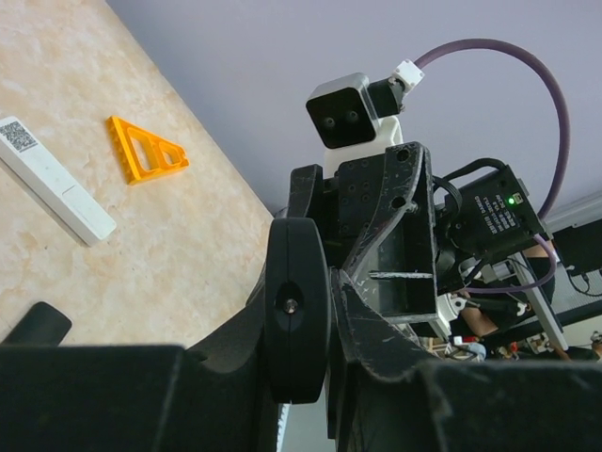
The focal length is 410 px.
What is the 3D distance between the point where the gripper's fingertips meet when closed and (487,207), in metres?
0.192

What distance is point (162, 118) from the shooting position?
0.665 meters

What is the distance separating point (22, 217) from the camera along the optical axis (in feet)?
1.306

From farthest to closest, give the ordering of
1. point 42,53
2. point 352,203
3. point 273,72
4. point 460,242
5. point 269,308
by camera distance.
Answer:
point 273,72 → point 42,53 → point 460,242 → point 352,203 → point 269,308

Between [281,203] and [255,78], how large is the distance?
10.54 inches

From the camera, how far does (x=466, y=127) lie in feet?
2.487

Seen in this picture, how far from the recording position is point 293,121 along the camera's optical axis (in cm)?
79.4

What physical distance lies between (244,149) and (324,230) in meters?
0.604

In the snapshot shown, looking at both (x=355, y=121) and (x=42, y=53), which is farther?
(x=42, y=53)

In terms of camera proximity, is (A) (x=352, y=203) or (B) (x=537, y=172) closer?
(A) (x=352, y=203)

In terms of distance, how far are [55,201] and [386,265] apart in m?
0.364

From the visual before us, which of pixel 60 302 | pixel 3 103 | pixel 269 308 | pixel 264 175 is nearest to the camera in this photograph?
pixel 269 308

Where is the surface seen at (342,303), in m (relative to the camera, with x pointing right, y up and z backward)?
(0.012, -0.022, -0.117)

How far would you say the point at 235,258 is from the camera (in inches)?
26.45

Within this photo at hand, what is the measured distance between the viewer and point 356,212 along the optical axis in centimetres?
25.8

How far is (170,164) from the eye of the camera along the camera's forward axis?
0.630 meters

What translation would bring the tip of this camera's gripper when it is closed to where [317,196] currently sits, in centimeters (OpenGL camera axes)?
(0.8, 3.9, -11.7)

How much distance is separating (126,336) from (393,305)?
333 mm

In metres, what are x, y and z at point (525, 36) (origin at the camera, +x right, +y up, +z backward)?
(0.375, 0.317, -0.666)

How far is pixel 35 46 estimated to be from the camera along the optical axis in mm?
503

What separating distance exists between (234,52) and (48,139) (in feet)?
1.280

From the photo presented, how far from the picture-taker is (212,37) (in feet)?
2.399

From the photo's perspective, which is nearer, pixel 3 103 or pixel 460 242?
pixel 460 242

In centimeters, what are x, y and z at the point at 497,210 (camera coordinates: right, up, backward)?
(13.8, 1.1, -28.3)

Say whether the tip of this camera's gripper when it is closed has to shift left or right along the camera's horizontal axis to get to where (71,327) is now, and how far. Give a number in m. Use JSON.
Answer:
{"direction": "left", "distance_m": 0.223}

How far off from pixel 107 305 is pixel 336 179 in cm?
30.2

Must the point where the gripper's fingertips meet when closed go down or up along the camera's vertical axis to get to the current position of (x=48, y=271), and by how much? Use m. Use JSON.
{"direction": "down", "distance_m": 0.025}
